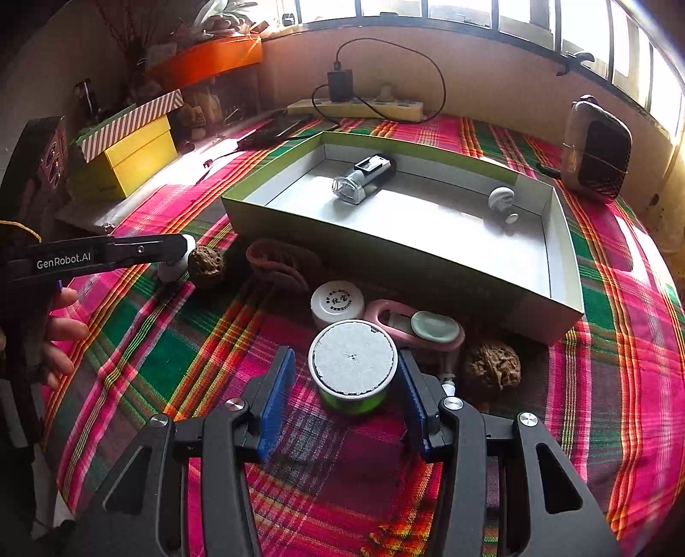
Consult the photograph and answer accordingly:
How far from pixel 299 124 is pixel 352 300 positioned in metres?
0.373

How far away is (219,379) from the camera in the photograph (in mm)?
126

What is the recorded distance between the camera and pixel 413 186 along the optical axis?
8.82 inches

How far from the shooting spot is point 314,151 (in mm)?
250

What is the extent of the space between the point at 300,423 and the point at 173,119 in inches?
26.05

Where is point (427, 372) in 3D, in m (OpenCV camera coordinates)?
(0.044, 0.043, 0.123)

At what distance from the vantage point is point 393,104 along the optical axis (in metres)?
0.376

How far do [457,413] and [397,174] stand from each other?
0.750ft

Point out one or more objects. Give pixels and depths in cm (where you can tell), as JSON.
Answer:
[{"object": "walnut", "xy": [206, 263], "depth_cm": 14.9}, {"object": "small heater", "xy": [597, 150]}, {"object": "white jar", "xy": [338, 301], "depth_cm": 13.0}, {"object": "grey lid", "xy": [352, 366], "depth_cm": 9.5}, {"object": "small white knob", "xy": [500, 199], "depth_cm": 18.1}, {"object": "pink ring", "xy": [274, 262]}]

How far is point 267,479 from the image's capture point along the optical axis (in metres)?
0.093

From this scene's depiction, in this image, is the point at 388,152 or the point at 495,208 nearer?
the point at 495,208

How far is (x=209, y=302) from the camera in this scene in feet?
0.526

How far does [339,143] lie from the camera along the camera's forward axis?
9.87 inches

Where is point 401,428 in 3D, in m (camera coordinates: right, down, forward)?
(0.028, 0.064, 0.105)

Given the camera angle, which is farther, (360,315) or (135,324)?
(135,324)

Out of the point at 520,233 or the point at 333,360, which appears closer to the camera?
the point at 333,360

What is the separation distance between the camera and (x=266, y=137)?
12.87 inches

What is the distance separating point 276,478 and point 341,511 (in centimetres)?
3.2
